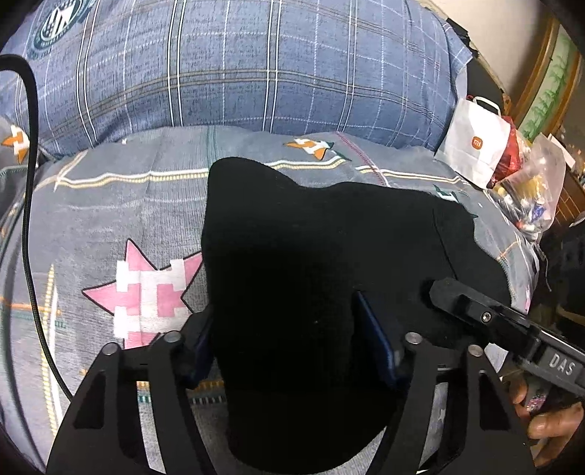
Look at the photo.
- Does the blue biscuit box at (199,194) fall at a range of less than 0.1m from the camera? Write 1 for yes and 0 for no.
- I can't see the blue biscuit box here.
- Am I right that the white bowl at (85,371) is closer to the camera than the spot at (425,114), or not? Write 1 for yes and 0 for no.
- I don't see the white bowl anywhere in the frame.
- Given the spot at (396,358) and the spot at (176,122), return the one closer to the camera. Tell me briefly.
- Should be the spot at (396,358).
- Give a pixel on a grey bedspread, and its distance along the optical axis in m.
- (109,203), 0.171m
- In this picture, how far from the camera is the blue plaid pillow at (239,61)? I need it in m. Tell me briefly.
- Roughly 0.274m from the viewpoint.
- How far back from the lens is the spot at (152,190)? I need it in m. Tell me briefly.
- I'd estimate 0.194m.
